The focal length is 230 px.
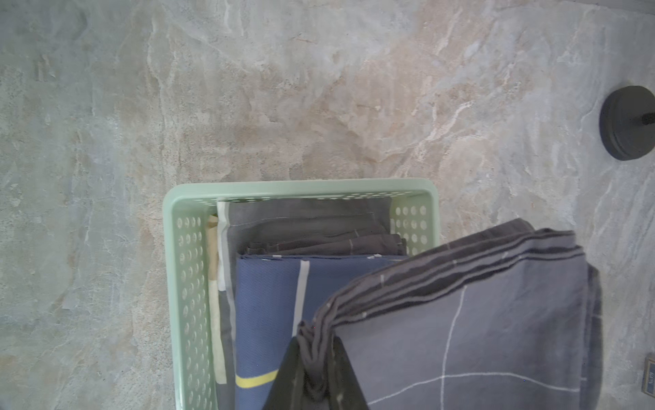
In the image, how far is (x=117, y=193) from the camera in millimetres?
246

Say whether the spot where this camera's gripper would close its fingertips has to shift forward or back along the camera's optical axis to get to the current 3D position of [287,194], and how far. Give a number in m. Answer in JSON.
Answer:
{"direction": "forward", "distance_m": 0.109}

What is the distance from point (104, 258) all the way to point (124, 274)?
0.025m

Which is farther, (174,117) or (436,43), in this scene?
(436,43)

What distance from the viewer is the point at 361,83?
295mm

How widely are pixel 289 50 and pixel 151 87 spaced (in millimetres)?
158

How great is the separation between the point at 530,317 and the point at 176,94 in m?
0.350

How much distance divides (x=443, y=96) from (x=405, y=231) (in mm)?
193

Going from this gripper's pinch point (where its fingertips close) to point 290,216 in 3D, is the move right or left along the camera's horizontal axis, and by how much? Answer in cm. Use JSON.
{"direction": "left", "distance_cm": 3.2}

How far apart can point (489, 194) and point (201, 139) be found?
1.300 ft

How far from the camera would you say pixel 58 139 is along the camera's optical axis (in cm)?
23.5

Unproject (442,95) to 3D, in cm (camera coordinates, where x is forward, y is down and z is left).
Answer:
(31.9, -15.0, -16.9)

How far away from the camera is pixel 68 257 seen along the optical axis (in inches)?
9.38

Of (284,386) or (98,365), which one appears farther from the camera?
(98,365)

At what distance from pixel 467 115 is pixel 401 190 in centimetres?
19.8

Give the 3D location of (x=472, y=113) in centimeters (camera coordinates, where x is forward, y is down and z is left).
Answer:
(33.0, -13.0, -21.8)

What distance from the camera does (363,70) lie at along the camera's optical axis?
295mm

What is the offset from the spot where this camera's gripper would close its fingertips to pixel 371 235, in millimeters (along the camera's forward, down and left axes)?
(144, -25, -52)

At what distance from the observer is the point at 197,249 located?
22.7 centimetres

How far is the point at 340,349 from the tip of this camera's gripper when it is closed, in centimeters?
1.4

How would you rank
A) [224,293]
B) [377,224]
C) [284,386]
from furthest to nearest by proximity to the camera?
[377,224] > [224,293] > [284,386]

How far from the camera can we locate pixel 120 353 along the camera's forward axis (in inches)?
9.81

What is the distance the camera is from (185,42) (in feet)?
0.840

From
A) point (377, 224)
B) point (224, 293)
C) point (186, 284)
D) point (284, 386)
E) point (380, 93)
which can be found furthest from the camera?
point (380, 93)

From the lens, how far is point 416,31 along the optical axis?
0.309m

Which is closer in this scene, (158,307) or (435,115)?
(158,307)

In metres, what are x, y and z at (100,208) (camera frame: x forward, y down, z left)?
(0.243, -0.002, 0.235)
